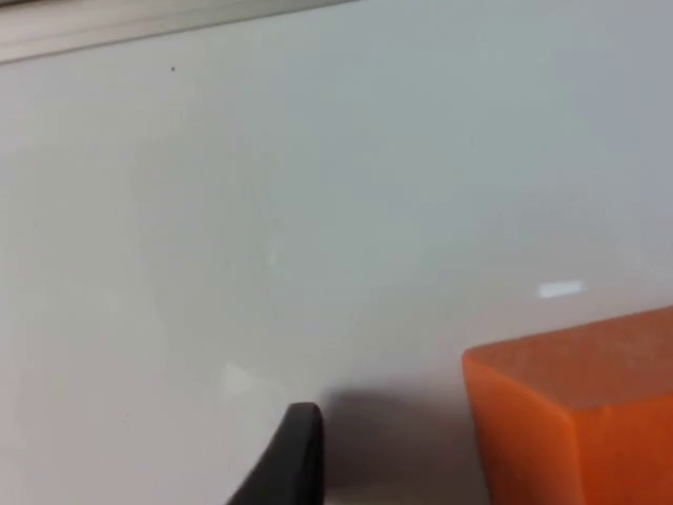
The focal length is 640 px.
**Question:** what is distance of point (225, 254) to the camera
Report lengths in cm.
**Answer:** Point (225, 254) sits about 13.8 centimeters away.

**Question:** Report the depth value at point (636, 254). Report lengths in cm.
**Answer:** Its depth is about 14.4 centimeters.

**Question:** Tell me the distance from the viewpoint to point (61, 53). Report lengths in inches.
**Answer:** Point (61, 53) sits about 5.3 inches away.

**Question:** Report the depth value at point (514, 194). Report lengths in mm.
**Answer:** Somewhere near 142 millimeters.

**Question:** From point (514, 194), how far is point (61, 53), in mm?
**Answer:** Around 101 millimeters, point to point.

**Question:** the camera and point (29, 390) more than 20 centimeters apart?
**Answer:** No

